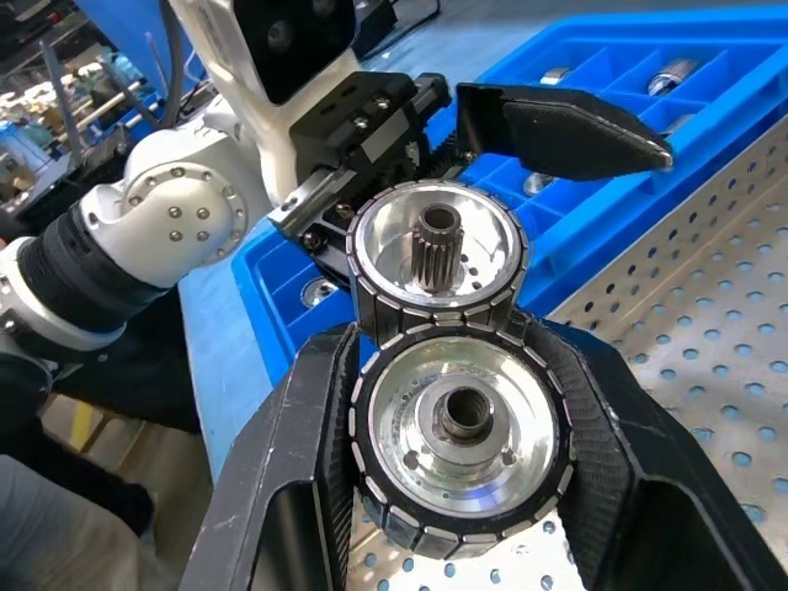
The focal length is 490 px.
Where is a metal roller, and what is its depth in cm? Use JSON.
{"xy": [436, 251], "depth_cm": 9.1}
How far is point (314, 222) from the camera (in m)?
0.14
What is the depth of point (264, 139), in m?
0.16
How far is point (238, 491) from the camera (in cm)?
6.1
